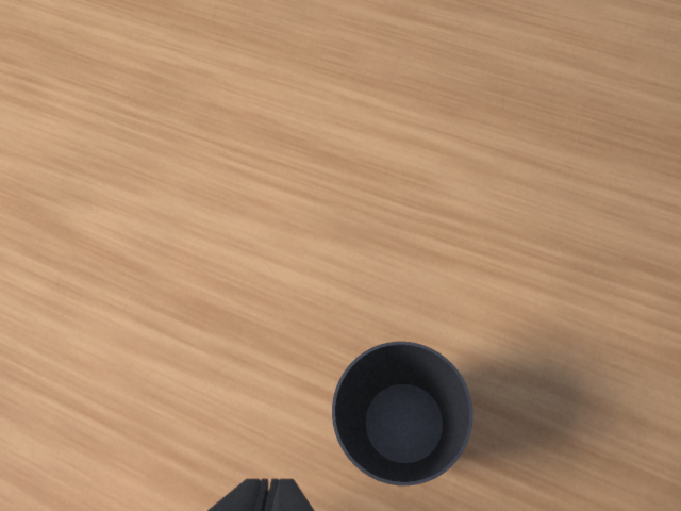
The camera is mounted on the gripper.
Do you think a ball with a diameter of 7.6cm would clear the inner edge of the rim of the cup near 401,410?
no
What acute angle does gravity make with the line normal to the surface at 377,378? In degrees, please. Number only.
83
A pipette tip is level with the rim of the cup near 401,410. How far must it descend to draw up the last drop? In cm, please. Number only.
6.2
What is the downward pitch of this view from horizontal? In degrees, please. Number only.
70
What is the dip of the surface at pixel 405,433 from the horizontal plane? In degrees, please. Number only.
0
